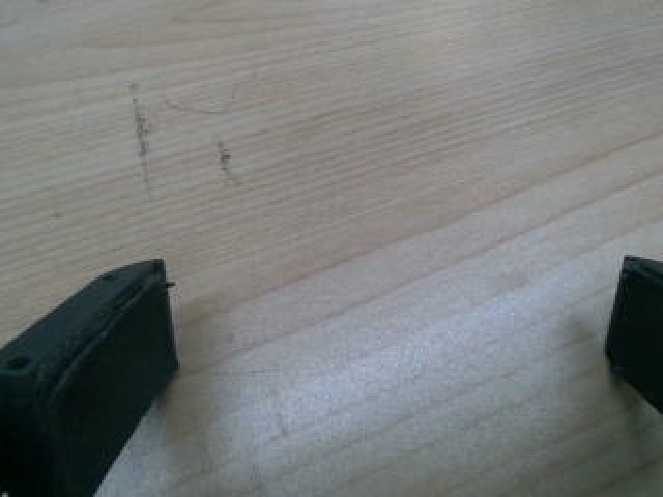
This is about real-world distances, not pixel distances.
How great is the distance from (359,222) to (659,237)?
7.2cm

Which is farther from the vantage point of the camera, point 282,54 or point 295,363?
point 282,54

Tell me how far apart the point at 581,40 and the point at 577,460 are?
12.2cm

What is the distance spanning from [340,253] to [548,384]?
0.172 feet

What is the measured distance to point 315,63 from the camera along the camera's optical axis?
5.37 inches

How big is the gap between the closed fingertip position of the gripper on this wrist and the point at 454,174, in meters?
0.032

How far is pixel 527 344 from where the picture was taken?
0.312 feet

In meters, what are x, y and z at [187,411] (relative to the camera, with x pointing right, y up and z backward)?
(-0.029, -0.033, -0.092)

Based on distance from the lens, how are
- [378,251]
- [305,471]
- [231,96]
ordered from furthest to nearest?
1. [231,96]
2. [378,251]
3. [305,471]

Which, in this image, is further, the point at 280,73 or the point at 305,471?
the point at 280,73

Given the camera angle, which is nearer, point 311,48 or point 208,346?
point 208,346

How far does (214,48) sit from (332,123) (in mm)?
49

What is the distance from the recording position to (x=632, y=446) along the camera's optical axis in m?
0.085

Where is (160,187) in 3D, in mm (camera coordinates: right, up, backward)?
(-45, 16, -118)

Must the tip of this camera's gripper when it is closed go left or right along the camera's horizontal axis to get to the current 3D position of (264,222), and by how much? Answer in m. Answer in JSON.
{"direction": "left", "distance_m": 0.029}

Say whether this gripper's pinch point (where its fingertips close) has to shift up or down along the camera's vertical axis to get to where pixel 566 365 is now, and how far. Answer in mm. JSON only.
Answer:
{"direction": "down", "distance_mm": 18}

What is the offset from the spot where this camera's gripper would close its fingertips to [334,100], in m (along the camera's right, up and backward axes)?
(-0.011, 0.049, -0.017)

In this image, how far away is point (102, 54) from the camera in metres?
0.142

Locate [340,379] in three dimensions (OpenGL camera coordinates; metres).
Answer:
(0.002, -0.027, -0.093)

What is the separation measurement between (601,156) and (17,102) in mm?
167

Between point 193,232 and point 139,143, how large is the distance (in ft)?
0.113

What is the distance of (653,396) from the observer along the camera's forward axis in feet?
0.245

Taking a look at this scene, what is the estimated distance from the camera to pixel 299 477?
0.280 ft

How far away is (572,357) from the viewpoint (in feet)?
0.307

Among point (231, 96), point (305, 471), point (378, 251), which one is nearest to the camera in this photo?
point (305, 471)

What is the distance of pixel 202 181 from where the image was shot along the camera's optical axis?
0.118 metres

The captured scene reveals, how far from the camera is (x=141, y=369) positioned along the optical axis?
0.074 metres
